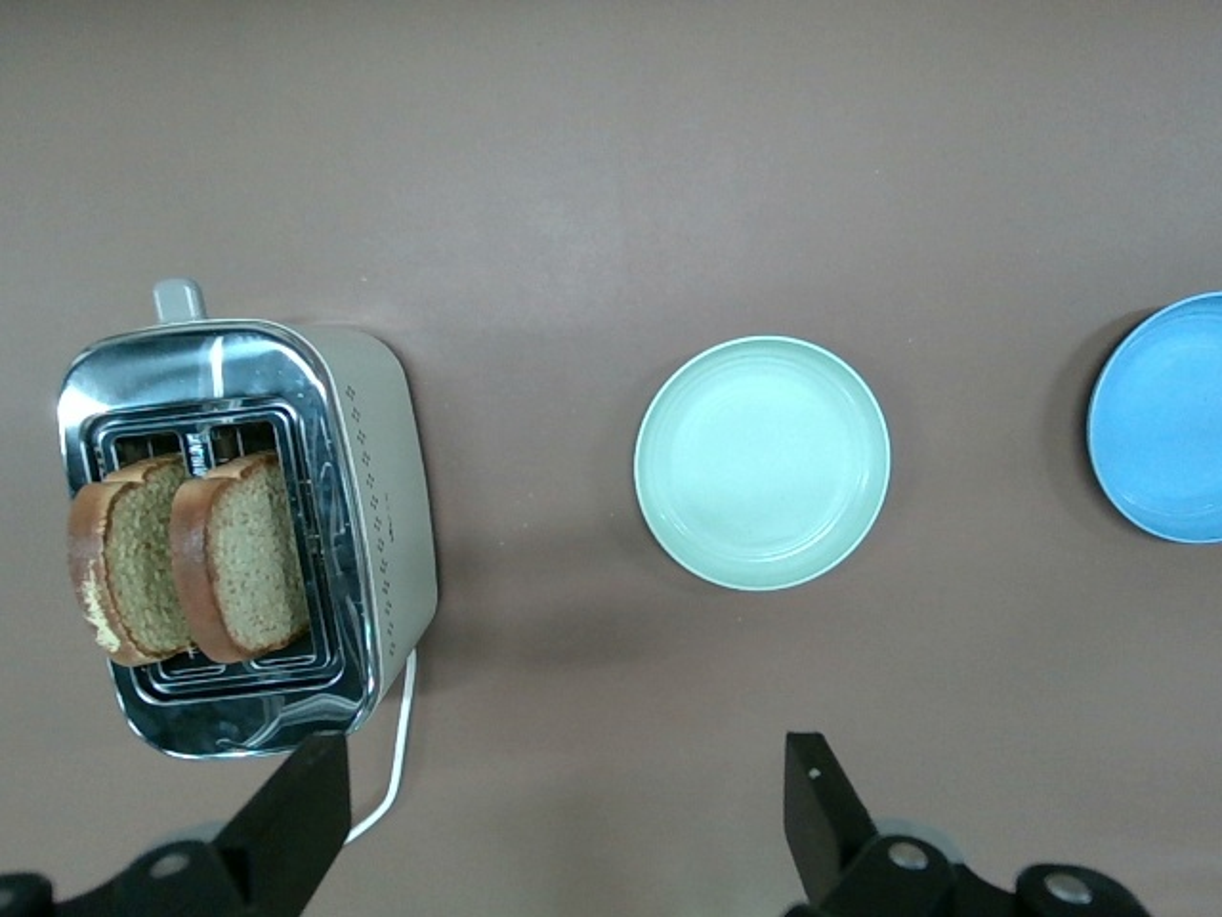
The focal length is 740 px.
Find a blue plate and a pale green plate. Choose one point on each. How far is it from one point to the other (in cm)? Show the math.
Blue plate: at (1165, 423), depth ≈ 59.1 cm
Pale green plate: at (762, 465), depth ≈ 58.9 cm
Gap in the image plane ≈ 32.8 cm
Depth gap = 59.1 - 58.9 = 0.2 cm
Straight-line distance = √(gap in the image plane² + depth gap²) = √(32.8² + 0.2²) = 32.8 cm
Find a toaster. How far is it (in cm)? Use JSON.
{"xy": [373, 497], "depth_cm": 44.2}
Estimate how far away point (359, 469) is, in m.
0.425
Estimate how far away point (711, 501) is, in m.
0.591
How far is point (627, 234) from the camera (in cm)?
56.4
